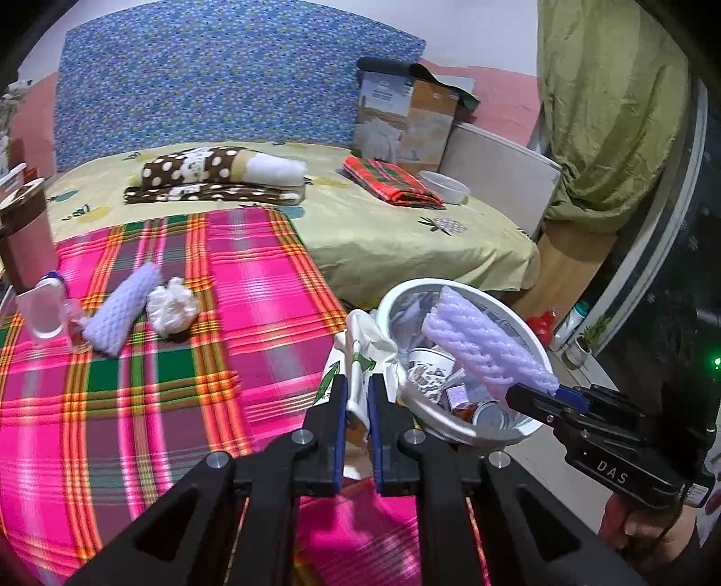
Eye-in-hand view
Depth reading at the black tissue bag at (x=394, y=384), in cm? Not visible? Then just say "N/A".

N/A

